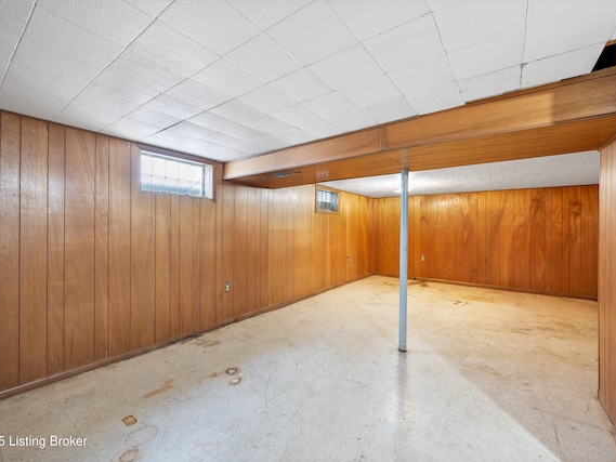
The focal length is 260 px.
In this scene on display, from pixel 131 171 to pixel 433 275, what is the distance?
21.6 ft

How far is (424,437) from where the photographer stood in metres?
1.68

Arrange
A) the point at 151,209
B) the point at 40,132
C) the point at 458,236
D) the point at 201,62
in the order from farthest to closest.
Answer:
the point at 458,236, the point at 151,209, the point at 40,132, the point at 201,62

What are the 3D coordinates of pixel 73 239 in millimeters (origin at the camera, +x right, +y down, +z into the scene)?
(-2194, 82, 2444)

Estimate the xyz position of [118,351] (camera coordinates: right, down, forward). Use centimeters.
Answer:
(-196, 125, 271)

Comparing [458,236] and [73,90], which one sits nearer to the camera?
[73,90]

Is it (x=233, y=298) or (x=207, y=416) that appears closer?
(x=207, y=416)

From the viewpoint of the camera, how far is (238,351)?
290 centimetres

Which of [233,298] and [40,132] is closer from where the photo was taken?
[40,132]

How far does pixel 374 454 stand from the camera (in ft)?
5.08

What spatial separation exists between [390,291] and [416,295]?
55 centimetres

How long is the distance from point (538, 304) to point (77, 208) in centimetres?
689

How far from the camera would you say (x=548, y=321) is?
12.4 ft

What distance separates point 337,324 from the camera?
3.73 m

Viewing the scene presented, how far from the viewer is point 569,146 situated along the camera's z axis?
2.08 meters

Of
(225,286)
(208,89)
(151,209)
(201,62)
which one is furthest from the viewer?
(225,286)

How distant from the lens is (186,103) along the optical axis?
1914 mm

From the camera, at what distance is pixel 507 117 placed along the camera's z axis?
1.73 m

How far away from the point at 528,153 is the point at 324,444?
112 inches

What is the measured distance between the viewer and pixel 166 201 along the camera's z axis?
307 centimetres

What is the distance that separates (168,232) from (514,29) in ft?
11.0

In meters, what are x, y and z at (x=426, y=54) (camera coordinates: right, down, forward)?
(0.62, -0.92, 1.34)

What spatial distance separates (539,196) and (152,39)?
696cm
